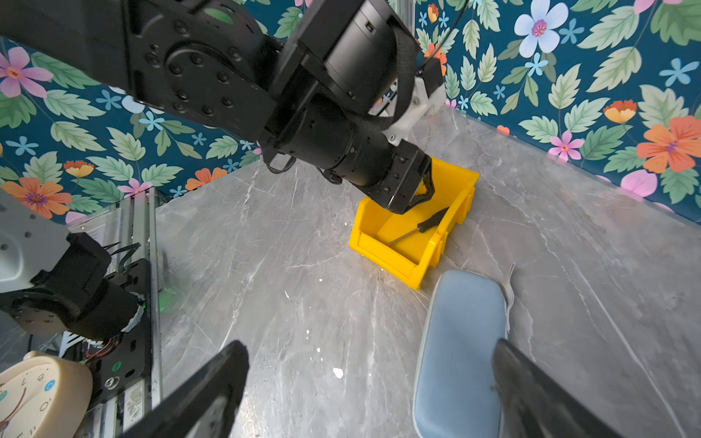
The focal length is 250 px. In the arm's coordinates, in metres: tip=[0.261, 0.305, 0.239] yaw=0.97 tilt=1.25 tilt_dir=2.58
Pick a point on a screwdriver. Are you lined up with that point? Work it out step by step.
Screwdriver: at (422, 229)
Where the gripper would land if it went straight down: (387, 425)
Gap right in the picture ≈ 0.072 m
Gap up in the picture ≈ 0.221 m
Picture right, in the arm's axes = (cos(yaw), sin(yaw)) = (cos(0.97), sin(0.97)) = (0.565, 0.825)
Picture up, in the arm's axes = (-sin(yaw), cos(yaw)) = (-0.825, 0.565)
Move = gap right × picture right + gap up × picture up = 0.072 × (0.565, 0.825) + 0.221 × (-0.825, 0.565) = (-0.142, 0.184) m
Target = tip + move = (0.261, 0.305) + (-0.142, 0.184) = (0.119, 0.489) m
Length of the move = √((-0.142)² + 0.184²) = 0.232 m
Lined up (within 0.02 m)? 0.232 ≥ 0.02, so no
